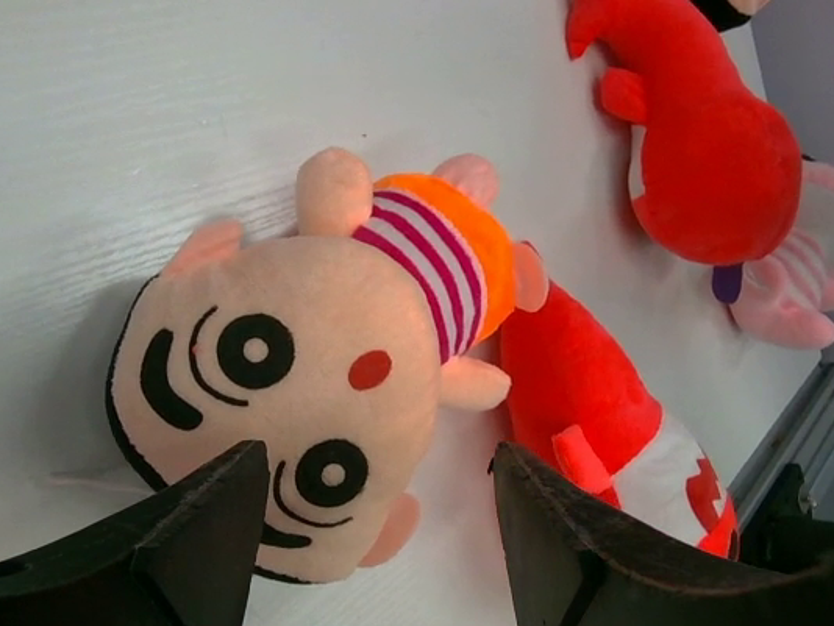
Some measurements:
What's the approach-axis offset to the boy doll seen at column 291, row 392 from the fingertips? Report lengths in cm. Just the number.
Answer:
2.4
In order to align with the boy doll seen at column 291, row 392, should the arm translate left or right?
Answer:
left
